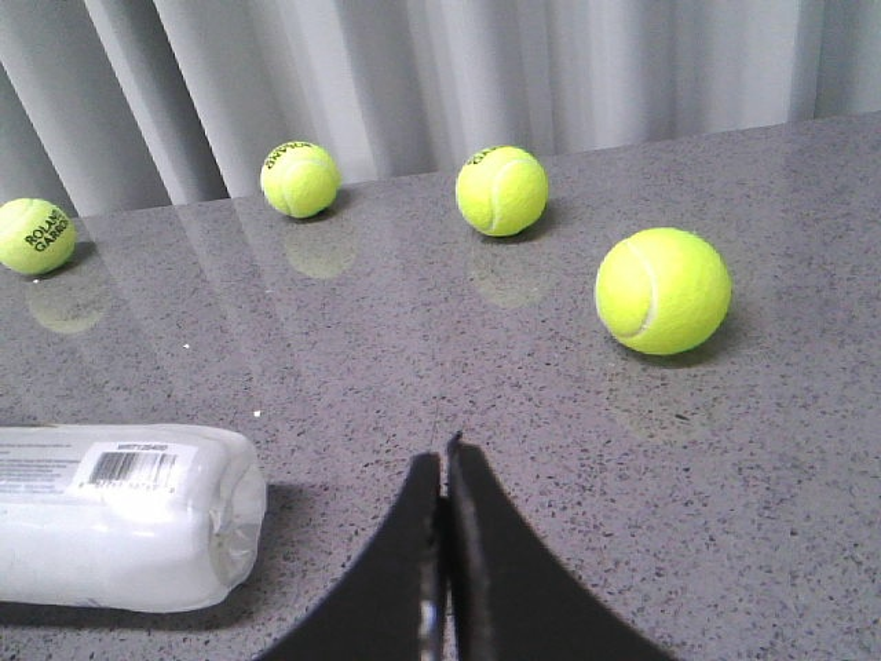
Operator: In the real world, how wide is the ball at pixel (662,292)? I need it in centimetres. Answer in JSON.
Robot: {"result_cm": 6.6}
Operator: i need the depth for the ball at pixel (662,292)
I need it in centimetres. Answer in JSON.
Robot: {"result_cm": 33.3}
